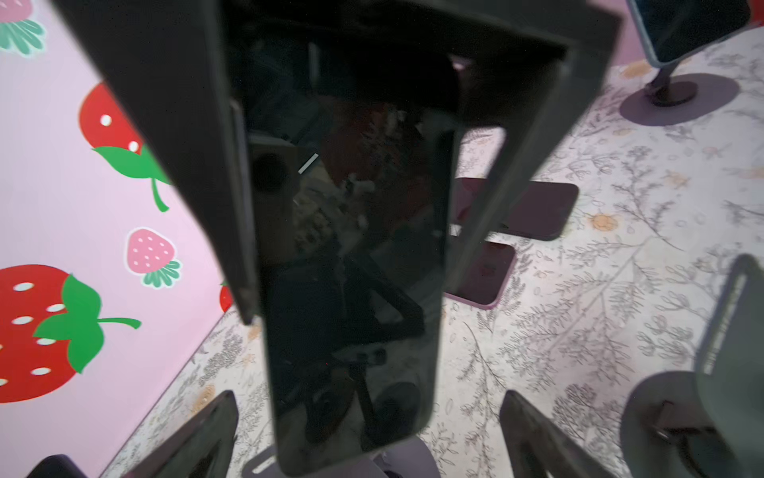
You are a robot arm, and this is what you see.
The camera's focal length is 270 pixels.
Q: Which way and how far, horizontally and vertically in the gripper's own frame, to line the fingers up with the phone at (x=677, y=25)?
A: Right: 26.4 cm and up: 14.4 cm.
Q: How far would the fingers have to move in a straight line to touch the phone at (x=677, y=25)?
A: About 37.6 cm.
